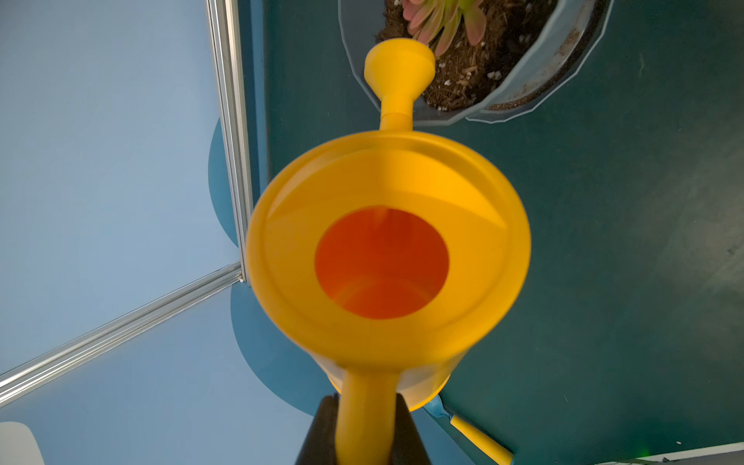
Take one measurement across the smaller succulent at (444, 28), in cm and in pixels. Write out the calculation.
True span ≈ 4.9 cm
Edge pixels: (408, 28), (485, 28)
Span in the image = 485 − 408 = 77 px
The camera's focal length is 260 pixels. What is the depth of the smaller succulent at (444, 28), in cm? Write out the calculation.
Depth = focal length × true span ÷ span in the image = 260 × 4.9 ÷ 77 = 16.5 cm
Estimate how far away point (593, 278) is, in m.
0.255
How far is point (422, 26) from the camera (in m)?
0.169
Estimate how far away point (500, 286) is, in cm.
7.0
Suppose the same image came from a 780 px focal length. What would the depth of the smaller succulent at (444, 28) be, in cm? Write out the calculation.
Depth = focal length × true span ÷ span in the image = 780 × 4.9 ÷ 77 = 49.6 cm
